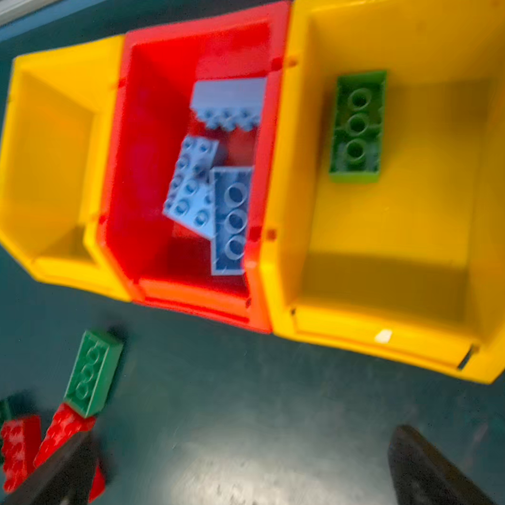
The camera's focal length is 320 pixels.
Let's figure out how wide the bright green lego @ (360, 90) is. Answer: 31 millimetres
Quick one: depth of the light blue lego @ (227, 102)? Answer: 234 millimetres
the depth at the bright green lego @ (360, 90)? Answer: 203 millimetres
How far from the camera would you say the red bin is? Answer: 201 millimetres
